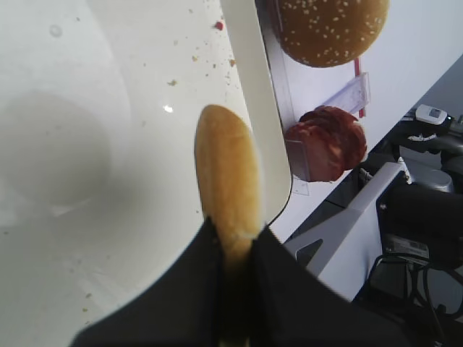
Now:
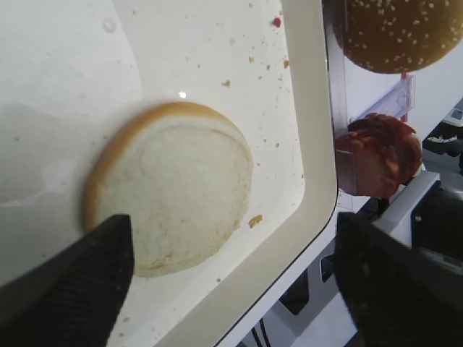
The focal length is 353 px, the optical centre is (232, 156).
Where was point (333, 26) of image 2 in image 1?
[270, 27]
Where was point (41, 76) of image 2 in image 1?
out of view
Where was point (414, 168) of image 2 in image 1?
[360, 154]
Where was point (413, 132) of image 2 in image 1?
[355, 120]
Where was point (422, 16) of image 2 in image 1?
[339, 13]
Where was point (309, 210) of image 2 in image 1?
[268, 198]
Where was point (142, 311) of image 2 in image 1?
[104, 290]
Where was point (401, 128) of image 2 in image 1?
[344, 117]
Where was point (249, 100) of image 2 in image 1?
[197, 95]
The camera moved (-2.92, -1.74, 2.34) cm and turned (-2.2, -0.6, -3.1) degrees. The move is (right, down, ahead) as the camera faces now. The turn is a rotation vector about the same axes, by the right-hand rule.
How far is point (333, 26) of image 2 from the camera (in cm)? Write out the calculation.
Same point in image 1: (270, 27)
Lens distortion: small
Without the rotation = (270, 27) rotated by (2.2, 0.6, 3.1) degrees = (282, 14)
Disparity in x = 282 − 333 = -51 px
Pixels from centre = 282 − 232 = 50 px
Depth = (focal length × move right − pixels from centre × move ahead) ÷ disparity = (353 × (-2.92) − 50 × 2.34) ÷ (-51) = (-1030.76 − 117) ÷ (-51) = -1147.76 ÷ (-51) = 22.5 cm
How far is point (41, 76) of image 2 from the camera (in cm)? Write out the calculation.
Same point in image 1: out of view, so can't triangulate
Depth ≈ 13.7 cm
